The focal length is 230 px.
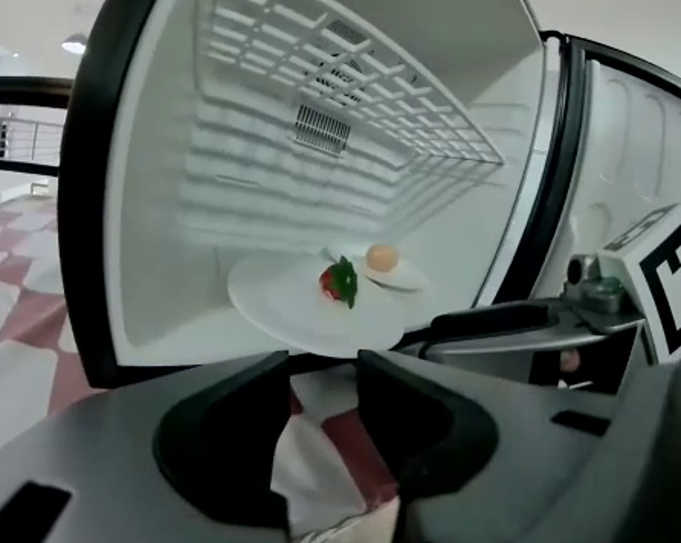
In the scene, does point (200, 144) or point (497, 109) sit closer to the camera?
point (200, 144)

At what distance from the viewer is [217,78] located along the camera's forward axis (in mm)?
185

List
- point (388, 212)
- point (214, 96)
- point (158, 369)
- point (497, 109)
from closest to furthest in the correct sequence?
1. point (158, 369)
2. point (214, 96)
3. point (497, 109)
4. point (388, 212)

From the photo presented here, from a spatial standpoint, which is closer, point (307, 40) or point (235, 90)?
point (307, 40)

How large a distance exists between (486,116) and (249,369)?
39.8 centimetres

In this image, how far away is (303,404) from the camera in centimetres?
16.2

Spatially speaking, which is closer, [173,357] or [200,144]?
[173,357]

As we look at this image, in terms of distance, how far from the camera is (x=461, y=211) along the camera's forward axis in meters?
0.305

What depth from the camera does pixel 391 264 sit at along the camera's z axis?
12.70 inches

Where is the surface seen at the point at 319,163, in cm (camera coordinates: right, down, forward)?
(-2.9, -15.5, 30.8)

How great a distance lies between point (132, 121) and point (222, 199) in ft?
0.726

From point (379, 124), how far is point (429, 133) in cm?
6.9

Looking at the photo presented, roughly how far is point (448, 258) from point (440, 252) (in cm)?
1.5

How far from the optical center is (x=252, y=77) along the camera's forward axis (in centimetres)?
20.5

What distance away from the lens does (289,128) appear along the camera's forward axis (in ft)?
0.857

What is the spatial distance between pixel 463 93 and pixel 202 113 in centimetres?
37.9

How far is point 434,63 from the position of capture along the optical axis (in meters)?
0.293

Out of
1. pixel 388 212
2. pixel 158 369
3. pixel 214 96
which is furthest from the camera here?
pixel 388 212

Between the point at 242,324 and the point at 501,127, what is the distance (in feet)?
1.256

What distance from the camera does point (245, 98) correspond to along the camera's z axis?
214 millimetres

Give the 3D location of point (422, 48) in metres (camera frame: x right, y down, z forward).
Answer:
(0.142, -0.358, 0.265)

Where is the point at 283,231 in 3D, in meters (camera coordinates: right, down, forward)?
(-0.084, -0.059, 0.325)

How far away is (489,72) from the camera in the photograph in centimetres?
23.9
